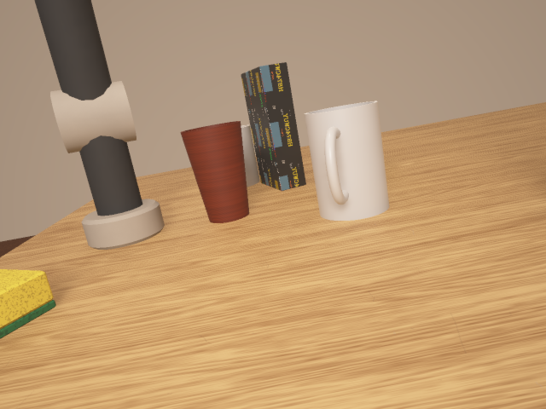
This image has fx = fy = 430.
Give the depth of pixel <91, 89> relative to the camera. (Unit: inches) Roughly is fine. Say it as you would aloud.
Seventeen inches

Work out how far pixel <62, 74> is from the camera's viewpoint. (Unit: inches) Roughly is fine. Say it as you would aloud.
Seventeen inches

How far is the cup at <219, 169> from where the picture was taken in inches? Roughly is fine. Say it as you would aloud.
Nineteen inches

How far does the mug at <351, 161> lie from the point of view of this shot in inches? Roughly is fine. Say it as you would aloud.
Sixteen inches

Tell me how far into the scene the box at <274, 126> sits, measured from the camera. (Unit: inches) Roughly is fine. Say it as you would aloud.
Twenty-three inches

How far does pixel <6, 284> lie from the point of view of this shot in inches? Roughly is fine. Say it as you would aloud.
Twelve inches

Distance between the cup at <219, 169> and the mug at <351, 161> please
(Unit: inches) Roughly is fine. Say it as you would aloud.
Six inches

